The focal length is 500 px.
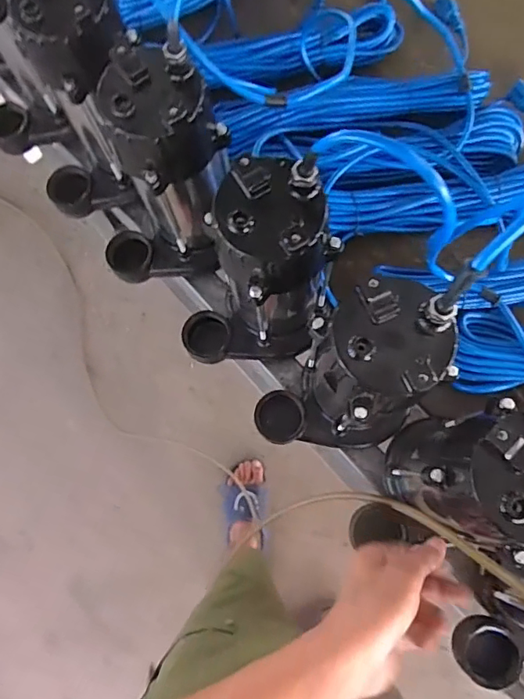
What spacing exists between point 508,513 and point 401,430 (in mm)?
230

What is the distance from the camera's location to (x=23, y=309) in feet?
4.736

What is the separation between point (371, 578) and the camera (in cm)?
37.0

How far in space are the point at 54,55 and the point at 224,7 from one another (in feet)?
1.221

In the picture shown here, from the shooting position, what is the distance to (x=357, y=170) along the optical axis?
0.568 metres

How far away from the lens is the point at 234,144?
589 millimetres

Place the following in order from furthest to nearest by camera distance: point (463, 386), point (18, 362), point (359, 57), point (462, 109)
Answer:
point (18, 362) → point (359, 57) → point (462, 109) → point (463, 386)

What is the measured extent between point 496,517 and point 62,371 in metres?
1.356

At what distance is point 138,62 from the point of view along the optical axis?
1.316 feet

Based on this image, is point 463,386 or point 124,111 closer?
point 124,111

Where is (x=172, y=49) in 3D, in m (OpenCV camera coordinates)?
(-0.068, -0.229, 0.385)

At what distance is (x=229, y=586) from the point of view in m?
0.676

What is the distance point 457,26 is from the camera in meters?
0.673

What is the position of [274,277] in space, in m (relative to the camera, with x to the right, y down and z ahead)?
(0.010, -0.057, 0.402)

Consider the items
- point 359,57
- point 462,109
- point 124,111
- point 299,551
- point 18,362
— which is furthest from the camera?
point 18,362

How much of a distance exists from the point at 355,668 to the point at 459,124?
57.8cm

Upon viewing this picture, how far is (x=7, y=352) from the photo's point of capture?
1423 mm

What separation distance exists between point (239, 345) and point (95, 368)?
102.0 centimetres

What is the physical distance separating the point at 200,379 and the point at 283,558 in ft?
1.702

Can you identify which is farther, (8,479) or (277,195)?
(8,479)

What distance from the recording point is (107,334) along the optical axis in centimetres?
147.3

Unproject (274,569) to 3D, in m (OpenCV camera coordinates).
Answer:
(0.029, 0.531, 1.218)

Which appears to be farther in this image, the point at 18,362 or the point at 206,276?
the point at 18,362
